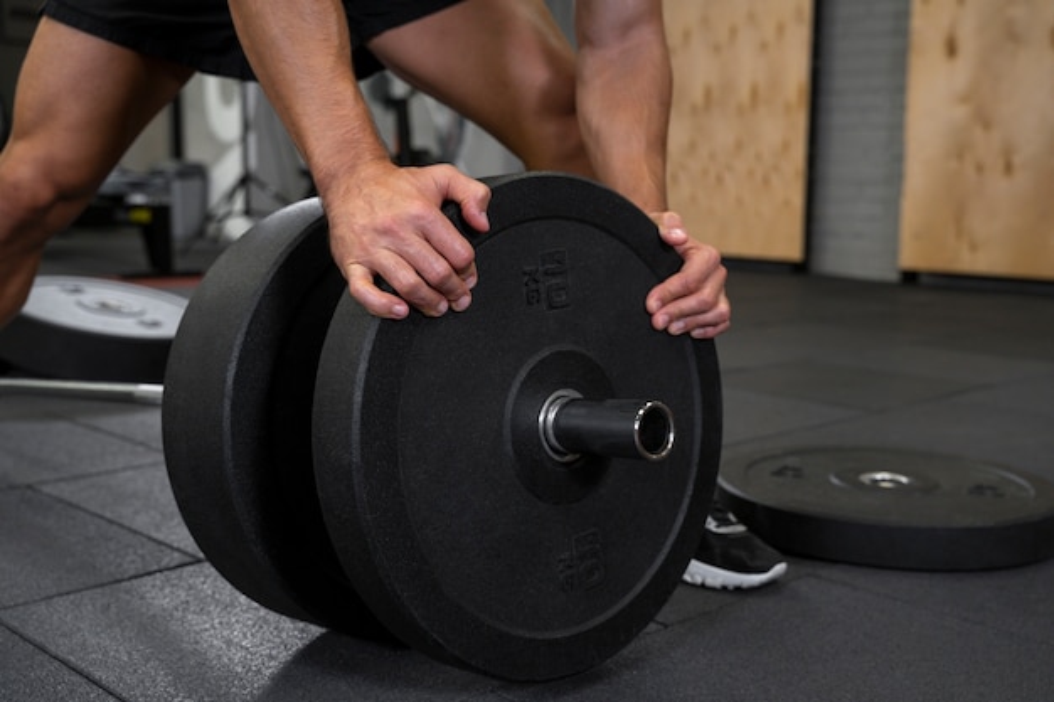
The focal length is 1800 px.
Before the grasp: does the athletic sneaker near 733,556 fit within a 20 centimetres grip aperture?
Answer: Yes.
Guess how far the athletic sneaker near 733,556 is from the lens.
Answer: 190.6 centimetres.
